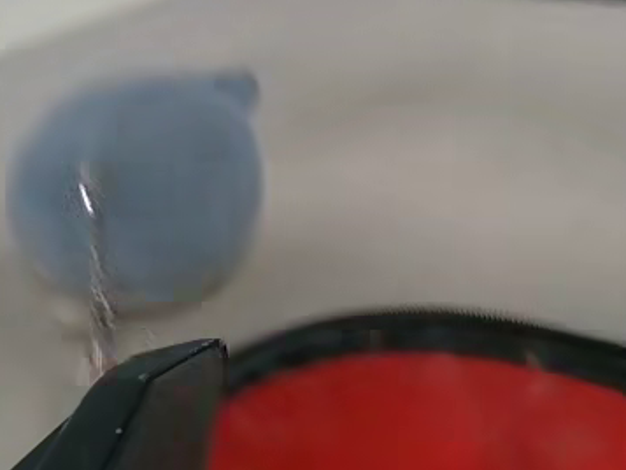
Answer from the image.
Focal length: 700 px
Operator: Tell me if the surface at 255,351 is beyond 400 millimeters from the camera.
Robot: no
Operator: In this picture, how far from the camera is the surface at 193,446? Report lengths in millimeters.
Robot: 87 millimeters
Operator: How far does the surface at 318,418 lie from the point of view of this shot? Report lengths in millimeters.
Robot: 179 millimeters
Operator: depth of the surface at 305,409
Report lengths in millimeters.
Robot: 182 millimeters
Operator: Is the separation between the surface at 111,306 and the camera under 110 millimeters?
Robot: no
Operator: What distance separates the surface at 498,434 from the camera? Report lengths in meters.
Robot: 0.168 meters
